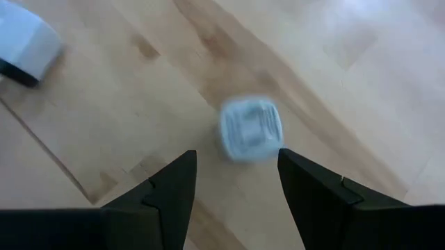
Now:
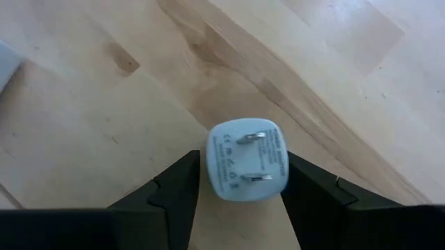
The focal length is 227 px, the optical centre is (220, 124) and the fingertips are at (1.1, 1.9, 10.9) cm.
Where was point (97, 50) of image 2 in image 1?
[124, 40]
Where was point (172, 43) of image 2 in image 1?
[186, 37]
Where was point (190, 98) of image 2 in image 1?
[201, 83]
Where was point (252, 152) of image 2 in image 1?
[255, 124]
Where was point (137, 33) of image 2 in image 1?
[158, 28]
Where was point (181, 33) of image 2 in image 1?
[195, 30]
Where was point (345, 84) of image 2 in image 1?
[329, 76]
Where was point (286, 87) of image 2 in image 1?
[280, 78]
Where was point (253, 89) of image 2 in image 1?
[252, 77]
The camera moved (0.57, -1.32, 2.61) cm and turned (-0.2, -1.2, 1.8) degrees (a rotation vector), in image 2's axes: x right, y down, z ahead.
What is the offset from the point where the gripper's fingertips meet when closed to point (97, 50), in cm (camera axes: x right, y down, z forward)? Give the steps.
Same point in image 1: (124, 40)
Lens distortion: small
With the camera's turn undone = (124, 40) rotated by (0.2, 1.2, -1.8) degrees = (127, 43)
Disparity in x = 127 - 97 = 30 px
Pixels from centre = 127 - 220 = -93 px
Depth = (focal length × move right - pixels from centre × move ahead) / disparity = (227 × 0.57 - (-93) × 2.61) / 30 = (129.39 - (-242.73)) / 30 = 372.12 / 30 = 12.4 cm
Right of the camera = (x - centre x) × depth / focal length = (97 - 220) × 12.4 / 227 = -6.7 cm
Down from the camera = (y - centre y) × depth / focal length = (50 - 124) × 12.4 / 227 = -4.0 cm
Offset = (right, down, depth) - fingertips = (-6.7, -4.0, 12.4) - (1.1, 1.9, 10.9) = (-7.8, -5.9, 1.5) cm
Between the fingers? no
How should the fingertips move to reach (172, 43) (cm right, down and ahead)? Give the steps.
Same point in image 1: (186, 37)
Lens distortion: small
With the camera's turn undone = (186, 37) rotated by (0.2, 1.2, -1.8) degrees = (188, 37)
Disparity in x = 188 - 172 = 16 px
Pixels from centre = 188 - 220 = -32 px
Depth = (focal length × move right - pixels from centre × move ahead) / disparity = (227 × 0.57 - (-32) × 2.61) / 16 = (129.39 - (-83.52)) / 16 = 212.91 / 16 = 13.3 cm
Right of the camera = (x - centre x) × depth / focal length = (172 - 220) × 13.3 / 227 = -2.8 cm
Down from the camera = (y - centre y) × depth / focal length = (43 - 124) × 13.3 / 227 = -4.7 cm
Offset = (right, down, depth) - fingertips = (-2.8, -4.7, 13.3) - (1.1, 1.9, 10.9) = (-3.9, -6.6, 2.4) cm
Between the fingers? no
